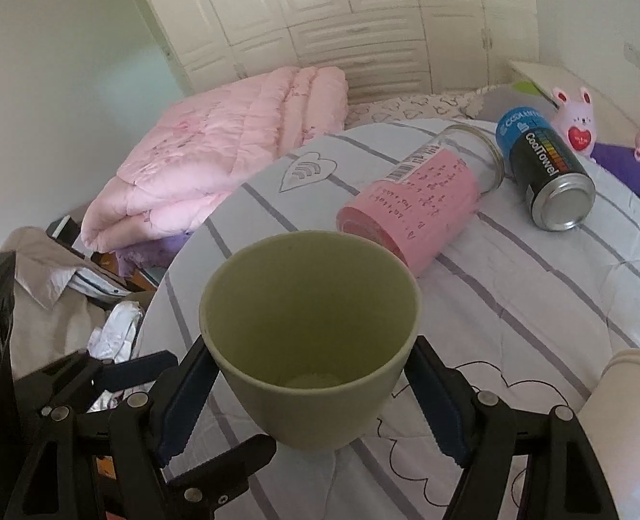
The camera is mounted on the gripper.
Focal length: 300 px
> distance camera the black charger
black charger not visible
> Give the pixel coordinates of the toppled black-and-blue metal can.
x=545, y=174
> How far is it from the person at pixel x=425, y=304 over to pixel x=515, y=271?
not in frame
